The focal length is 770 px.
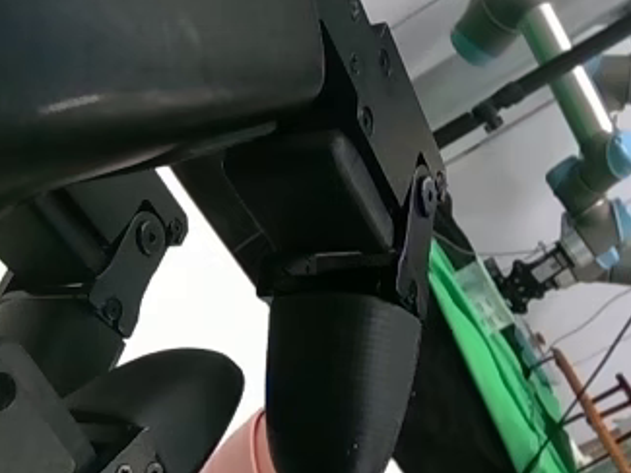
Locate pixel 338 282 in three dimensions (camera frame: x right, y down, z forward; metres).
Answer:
(0.004, 0.008, 0.134)

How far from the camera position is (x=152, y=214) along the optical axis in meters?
0.153

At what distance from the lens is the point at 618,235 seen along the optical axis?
1.403 m

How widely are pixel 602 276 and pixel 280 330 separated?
5.316ft

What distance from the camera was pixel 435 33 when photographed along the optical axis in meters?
2.085

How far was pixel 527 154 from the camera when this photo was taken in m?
2.068

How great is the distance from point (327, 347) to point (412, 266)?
0.075 ft

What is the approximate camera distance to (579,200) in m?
1.409

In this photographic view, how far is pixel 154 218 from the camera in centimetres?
15.3

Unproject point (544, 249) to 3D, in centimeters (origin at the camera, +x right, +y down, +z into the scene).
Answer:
(43.4, 2.5, 145.0)

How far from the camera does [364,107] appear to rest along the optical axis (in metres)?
0.126

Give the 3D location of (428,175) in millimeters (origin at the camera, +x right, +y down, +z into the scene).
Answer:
(22, -11, 148)

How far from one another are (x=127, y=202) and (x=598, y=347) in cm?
219.1

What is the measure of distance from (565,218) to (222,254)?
1.004 meters

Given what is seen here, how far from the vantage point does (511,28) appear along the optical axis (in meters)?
1.503

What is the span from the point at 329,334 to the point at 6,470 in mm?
57

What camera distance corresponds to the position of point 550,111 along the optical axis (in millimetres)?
2044
